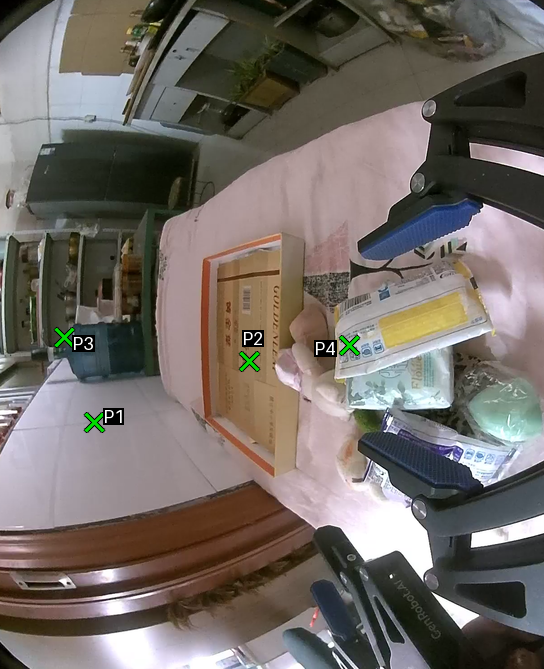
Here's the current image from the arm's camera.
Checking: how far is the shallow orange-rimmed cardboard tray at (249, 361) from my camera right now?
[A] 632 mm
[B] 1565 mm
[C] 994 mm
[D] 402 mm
D
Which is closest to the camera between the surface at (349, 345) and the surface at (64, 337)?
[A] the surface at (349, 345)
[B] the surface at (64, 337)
A
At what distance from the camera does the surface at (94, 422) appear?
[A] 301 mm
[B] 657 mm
B
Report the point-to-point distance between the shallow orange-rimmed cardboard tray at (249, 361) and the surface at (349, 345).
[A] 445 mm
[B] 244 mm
B
